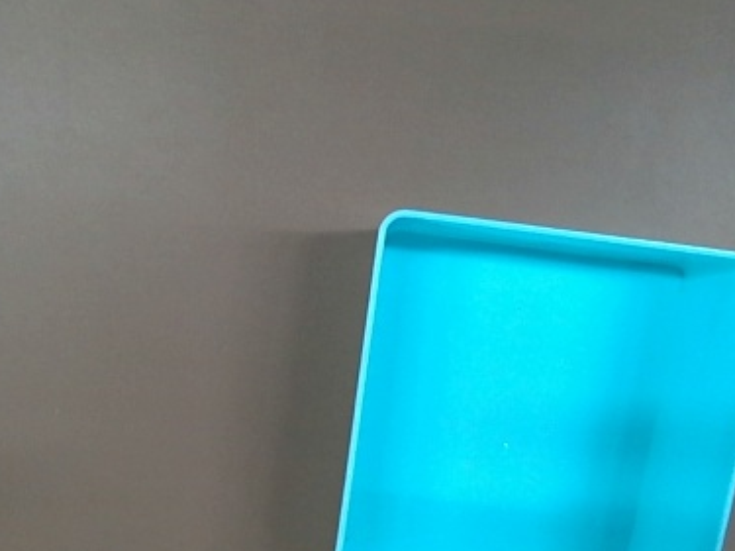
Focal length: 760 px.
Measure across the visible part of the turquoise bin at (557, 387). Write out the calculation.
Actual span ≈ 25.1 cm
Edge pixels: (352, 452), (729, 504)
Span in the image = √((729 - 352)² + (504 - 452)²) = 381 px
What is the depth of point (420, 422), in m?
0.568
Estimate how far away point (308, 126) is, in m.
0.538
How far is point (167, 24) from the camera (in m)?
0.529
